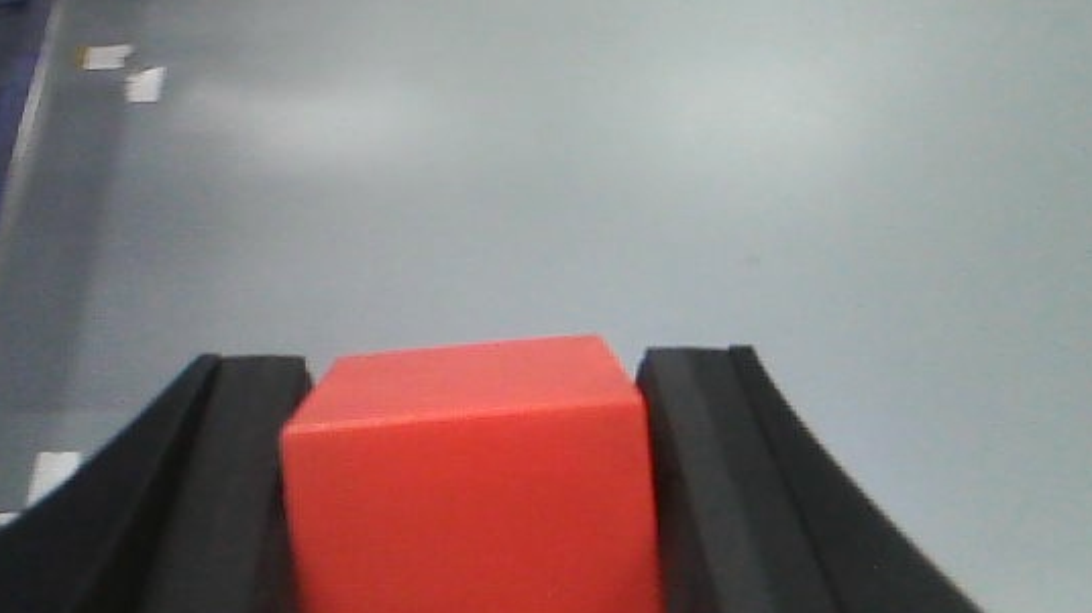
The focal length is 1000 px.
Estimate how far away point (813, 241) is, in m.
1.298
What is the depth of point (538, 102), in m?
1.447
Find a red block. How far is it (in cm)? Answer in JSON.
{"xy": [469, 483], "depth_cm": 10.1}
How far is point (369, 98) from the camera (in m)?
1.459
